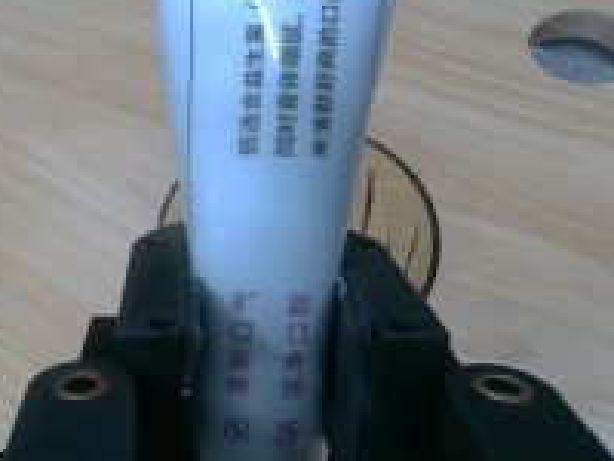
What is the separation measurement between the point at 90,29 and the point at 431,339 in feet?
1.176

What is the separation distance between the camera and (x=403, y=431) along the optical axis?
0.081 meters

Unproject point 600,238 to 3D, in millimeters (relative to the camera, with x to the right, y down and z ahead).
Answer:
(117, 4, 299)

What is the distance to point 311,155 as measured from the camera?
7.9 centimetres

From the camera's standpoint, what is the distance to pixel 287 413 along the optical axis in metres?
0.089

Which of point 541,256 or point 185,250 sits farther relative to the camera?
point 541,256

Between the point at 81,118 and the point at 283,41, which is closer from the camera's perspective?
the point at 283,41

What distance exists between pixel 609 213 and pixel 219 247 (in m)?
0.260

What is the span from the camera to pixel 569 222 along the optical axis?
0.994ft

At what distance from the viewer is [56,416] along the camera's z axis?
6.3cm

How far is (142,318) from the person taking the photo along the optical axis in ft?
0.251

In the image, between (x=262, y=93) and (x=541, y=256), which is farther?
(x=541, y=256)

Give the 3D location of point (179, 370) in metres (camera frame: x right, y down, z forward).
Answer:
(-0.015, 0.016, 0.075)

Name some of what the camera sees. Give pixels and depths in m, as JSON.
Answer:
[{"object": "tube", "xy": [274, 115], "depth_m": 0.077}]

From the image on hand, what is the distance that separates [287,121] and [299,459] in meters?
0.046

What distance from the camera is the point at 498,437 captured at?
0.219 feet

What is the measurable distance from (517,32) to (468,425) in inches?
12.94

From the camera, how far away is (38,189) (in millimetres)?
320
